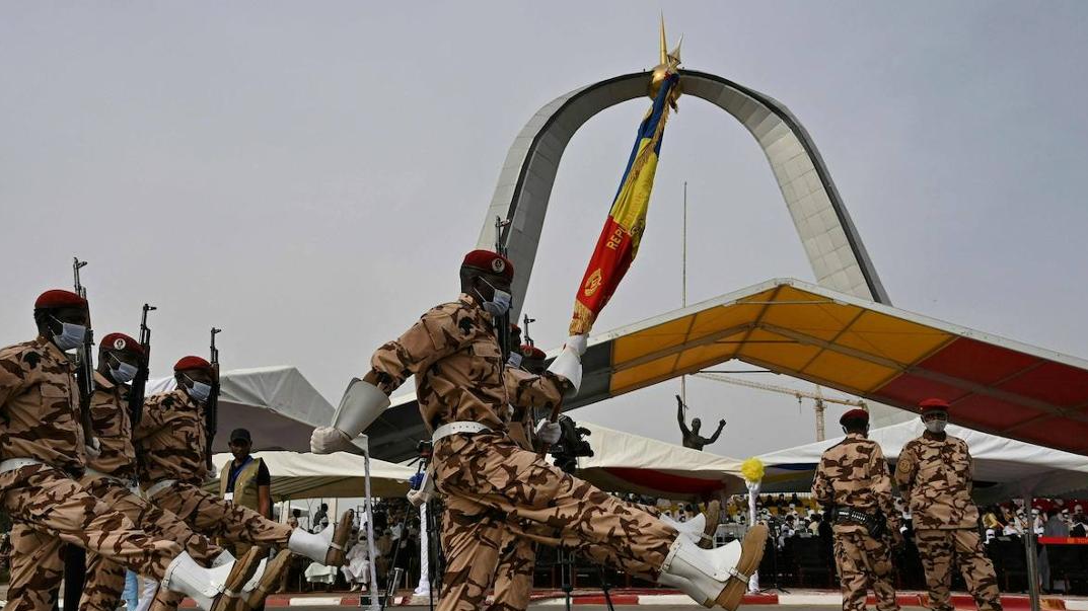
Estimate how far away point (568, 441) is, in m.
5.402
